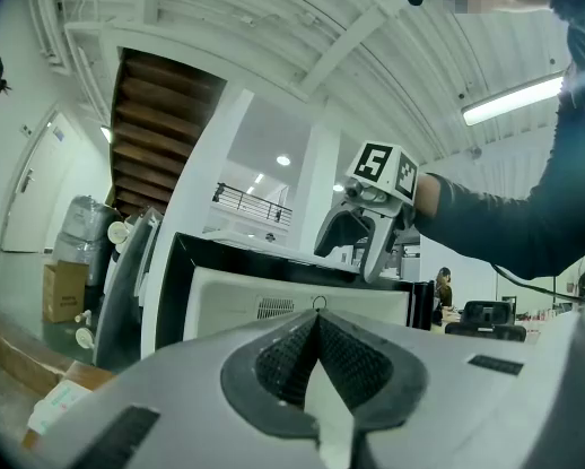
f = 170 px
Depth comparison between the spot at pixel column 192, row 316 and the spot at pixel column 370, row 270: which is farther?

The spot at pixel column 370, row 270 lies farther out.

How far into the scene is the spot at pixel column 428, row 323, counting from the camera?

Estimated at 11.1 in.

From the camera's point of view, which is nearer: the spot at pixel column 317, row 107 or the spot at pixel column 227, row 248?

the spot at pixel column 227, row 248

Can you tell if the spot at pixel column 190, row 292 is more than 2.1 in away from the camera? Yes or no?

Yes

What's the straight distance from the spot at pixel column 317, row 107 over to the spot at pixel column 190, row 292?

Close to 73.6 in.

